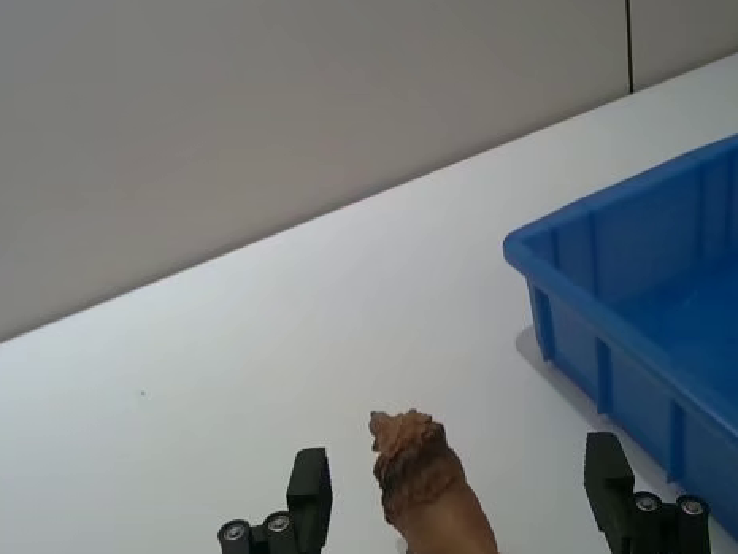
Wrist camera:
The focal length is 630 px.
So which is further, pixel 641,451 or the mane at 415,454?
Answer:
In this photo, of pixel 641,451 and the mane at 415,454, the more distant one is pixel 641,451.
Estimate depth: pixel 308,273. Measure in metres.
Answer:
From the viewpoint of this photo, pixel 308,273 is 0.451 metres away.
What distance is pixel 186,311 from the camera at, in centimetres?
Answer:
The depth of pixel 186,311 is 44.8 centimetres.
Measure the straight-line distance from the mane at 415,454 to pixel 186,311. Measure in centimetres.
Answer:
Straight-line distance, the mane at 415,454 to pixel 186,311: 28.1 centimetres.
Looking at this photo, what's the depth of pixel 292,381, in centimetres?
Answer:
Relative to the camera, pixel 292,381 sits at a depth of 35.7 centimetres.
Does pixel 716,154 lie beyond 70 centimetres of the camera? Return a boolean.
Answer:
False
